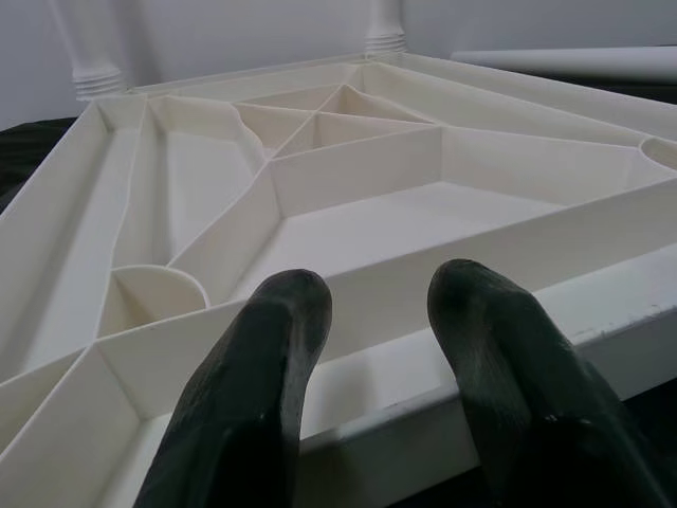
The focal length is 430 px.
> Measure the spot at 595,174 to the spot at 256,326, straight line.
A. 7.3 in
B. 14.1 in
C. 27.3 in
A.
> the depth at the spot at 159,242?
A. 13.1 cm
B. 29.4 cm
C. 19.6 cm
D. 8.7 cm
C.
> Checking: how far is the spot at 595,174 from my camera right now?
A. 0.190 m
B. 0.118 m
A.
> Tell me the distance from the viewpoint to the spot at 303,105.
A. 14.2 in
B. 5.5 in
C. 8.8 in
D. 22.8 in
A.
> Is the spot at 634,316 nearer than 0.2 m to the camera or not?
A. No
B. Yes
B.
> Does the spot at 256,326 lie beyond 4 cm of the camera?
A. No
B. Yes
B.
